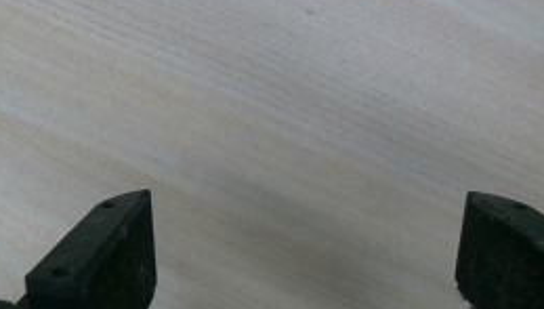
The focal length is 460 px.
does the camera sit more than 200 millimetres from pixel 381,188 No.
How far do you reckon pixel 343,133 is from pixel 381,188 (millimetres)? Approx. 20 millimetres.
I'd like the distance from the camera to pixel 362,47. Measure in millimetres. Approx. 139 millimetres.
